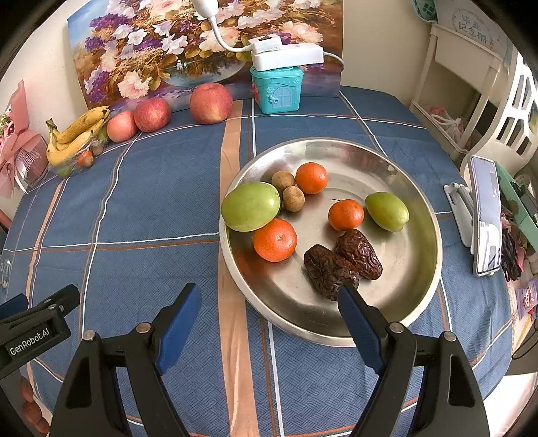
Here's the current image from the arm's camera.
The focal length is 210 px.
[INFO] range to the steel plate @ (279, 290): 18 cm
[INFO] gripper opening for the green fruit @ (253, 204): 5 cm
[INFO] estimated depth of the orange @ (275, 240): 17 cm
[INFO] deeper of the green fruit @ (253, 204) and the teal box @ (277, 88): the teal box
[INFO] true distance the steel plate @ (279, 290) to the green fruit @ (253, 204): 8 cm
